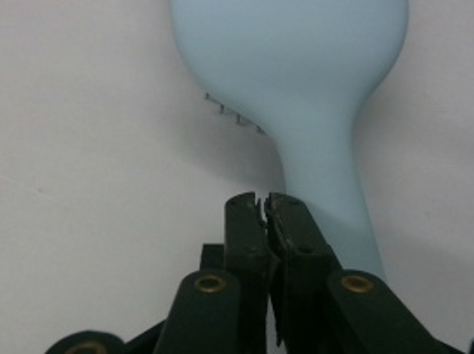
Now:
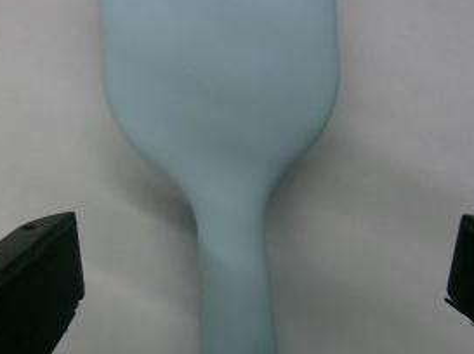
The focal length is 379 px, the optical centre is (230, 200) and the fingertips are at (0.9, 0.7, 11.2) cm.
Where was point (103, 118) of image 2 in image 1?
[171, 92]
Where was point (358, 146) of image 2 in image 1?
[431, 85]
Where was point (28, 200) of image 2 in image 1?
[103, 179]
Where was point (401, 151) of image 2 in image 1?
out of view
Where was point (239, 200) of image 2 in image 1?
[324, 124]
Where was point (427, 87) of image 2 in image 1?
out of view
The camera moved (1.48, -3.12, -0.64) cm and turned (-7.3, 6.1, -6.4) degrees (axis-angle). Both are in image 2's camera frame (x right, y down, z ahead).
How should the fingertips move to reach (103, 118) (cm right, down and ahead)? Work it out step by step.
In image 1: (171, 92)
Lens distortion: small
Without the rotation = (171, 92) rotated by (7.3, -6.1, 6.4) degrees = (141, 26)
Shift in y = 26 - 118 = -92 px
Pixels from centre = 26 - 200 = -174 px
Depth = (focal length * move down - pixels from centre * move ahead) / shift = (379 * (-3.12) - (-174) * (-0.64)) / (-92) = (-1182.48 - 111.36) / (-92) = -1293.84 / (-92) = 14.1 cm
Right of the camera = (x - centre x) * depth / focal length = (103 - 230) * 14.1 / 379 = -4.7 cm
Down from the camera = (y - centre y) * depth / focal length = (118 - 200) * 14.1 / 379 = -3.1 cm
Offset = (right, down, depth) - fingertips = (-4.7, -3.1, 14.1) - (0.9, 0.7, 11.2) = (-5.6, -3.8, 2.9) cm
Between the fingers? no
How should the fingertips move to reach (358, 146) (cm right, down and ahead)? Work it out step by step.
In image 1: (431, 85)
Lens distortion: small
Without the rotation = (431, 85) rotated by (7.3, -6.1, 6.4) degrees = (403, 59)
Shift in y = 59 - 146 = -87 px
Pixels from centre = 59 - 200 = -141 px
Depth = (focal length * move down - pixels from centre * move ahead) / shift = (379 * (-3.12) - (-141) * (-0.64)) / (-87) = (-1182.48 - 90.24) / (-87) = -1272.72 / (-87) = 14.6 cm
Right of the camera = (x - centre x) * depth / focal length = (358 - 230) * 14.6 / 379 = 4.9 cm
Down from the camera = (y - centre y) * depth / focal length = (146 - 200) * 14.6 / 379 = -2.1 cm
Offset = (right, down, depth) - fingertips = (4.9, -2.1, 14.6) - (0.9, 0.7, 11.2) = (4.0, -2.8, 3.4) cm
Between the fingers? no
